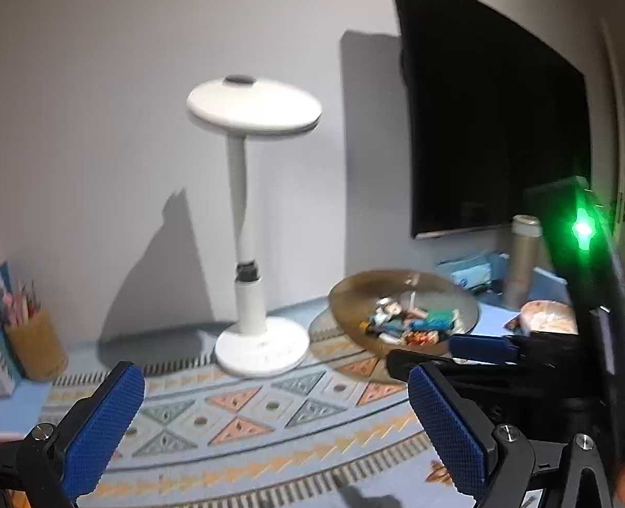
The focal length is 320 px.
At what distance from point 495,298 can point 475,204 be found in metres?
0.235

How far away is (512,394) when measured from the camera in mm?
101

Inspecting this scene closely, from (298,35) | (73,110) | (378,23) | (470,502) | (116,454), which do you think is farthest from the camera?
(378,23)

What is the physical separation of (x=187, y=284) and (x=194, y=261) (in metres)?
0.046

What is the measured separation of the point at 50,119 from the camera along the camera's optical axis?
1.193 feet

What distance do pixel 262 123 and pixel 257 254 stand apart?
315 mm

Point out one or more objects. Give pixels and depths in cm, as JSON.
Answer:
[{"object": "wall TV", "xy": [494, 122], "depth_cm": 56.3}]

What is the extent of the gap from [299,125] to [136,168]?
12.07 inches

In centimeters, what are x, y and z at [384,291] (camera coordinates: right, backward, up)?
(14.8, -64.0, -7.5)

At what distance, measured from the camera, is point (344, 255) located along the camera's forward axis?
643 millimetres

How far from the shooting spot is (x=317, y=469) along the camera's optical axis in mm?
296

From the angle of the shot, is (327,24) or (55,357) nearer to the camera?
(55,357)

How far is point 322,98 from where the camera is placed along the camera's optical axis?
533 millimetres

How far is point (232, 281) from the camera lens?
1.878 ft

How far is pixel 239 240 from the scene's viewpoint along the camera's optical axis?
0.483m

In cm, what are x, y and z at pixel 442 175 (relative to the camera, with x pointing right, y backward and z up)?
(24.4, -54.8, 14.6)

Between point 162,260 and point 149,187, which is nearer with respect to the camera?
point 149,187

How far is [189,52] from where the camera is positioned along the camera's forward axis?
42.5 centimetres
